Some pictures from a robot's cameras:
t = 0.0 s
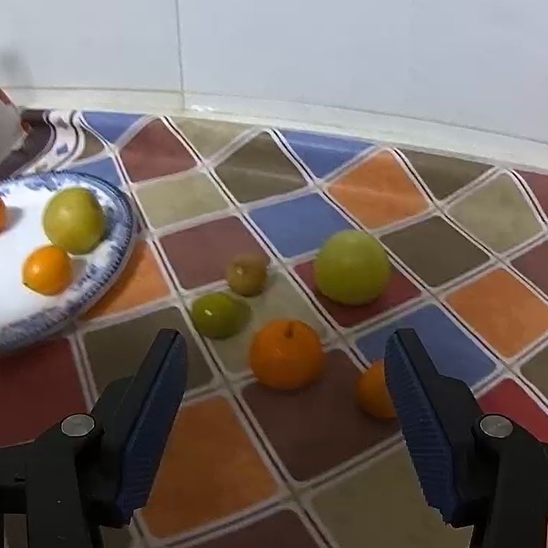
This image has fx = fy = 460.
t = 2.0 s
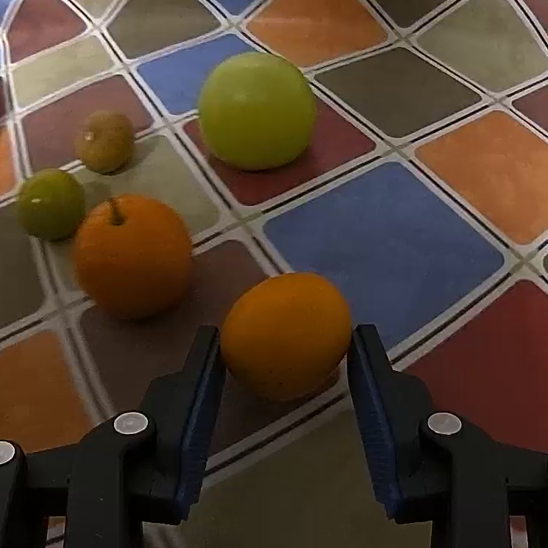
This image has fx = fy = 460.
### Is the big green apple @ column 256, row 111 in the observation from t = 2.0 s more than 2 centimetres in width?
Yes

